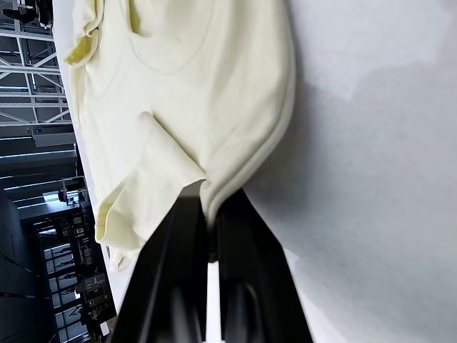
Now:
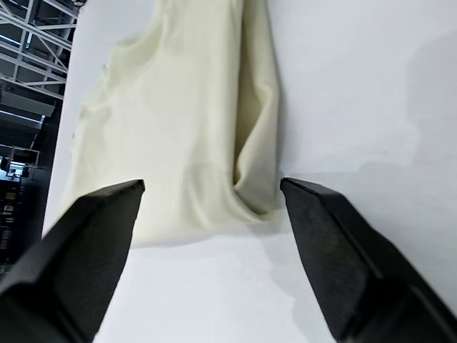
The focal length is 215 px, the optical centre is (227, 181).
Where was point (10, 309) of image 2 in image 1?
on the gripper
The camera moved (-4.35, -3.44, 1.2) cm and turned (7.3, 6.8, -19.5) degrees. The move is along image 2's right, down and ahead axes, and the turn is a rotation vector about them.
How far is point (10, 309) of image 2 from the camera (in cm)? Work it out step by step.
Same point in image 1: it moves with the camera, so can't triangulate
Depth ≈ 4.3 cm
